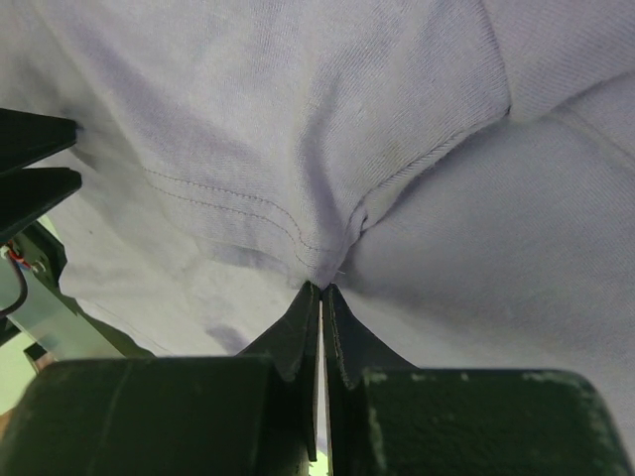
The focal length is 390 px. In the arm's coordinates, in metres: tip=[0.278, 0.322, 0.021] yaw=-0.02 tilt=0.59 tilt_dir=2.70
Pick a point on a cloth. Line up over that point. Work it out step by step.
Cloth: pixel (427, 156)
Spot straight below the gripper: (334, 276)
Error right in the image ≈ 0.032 m
Error up in the image ≈ 0.063 m
Image right, in the arm's axes = (cos(yaw), sin(yaw)) = (cos(-0.02), sin(-0.02)) = (1.000, -0.020)
Image up, in the arm's axes = (-sin(yaw), cos(yaw)) = (0.020, 1.000)
Move = error right * image right + error up * image up = 0.032 * (1.000, -0.020) + 0.063 * (0.020, 1.000) = (0.033, 0.062) m
Target = tip + move = (0.278, 0.322) + (0.033, 0.062) = (0.311, 0.384) m
Distance to move = sqrt(0.033^2 + 0.062^2) = 0.070 m
Lined up before moving (within 0.02 m)? 0.070 >= 0.02, so no
